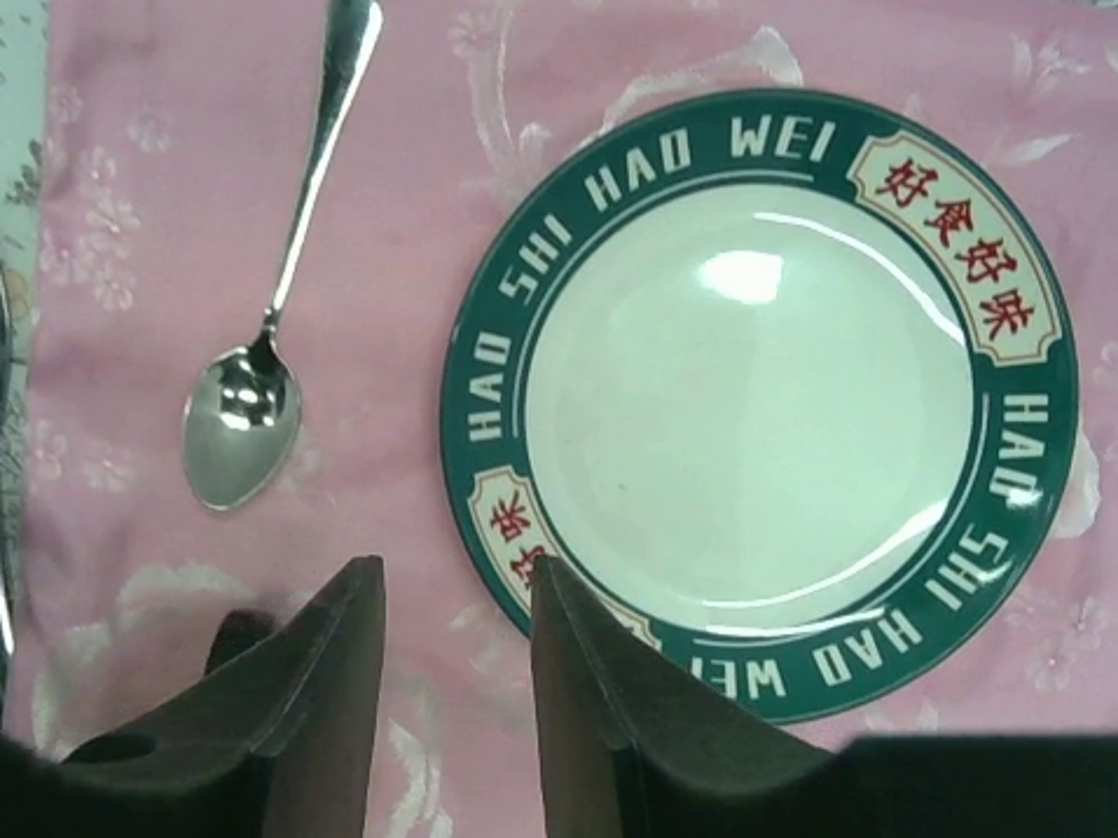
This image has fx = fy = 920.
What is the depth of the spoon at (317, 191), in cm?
29.2
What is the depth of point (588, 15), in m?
0.282
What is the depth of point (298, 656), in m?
0.100
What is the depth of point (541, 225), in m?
0.283
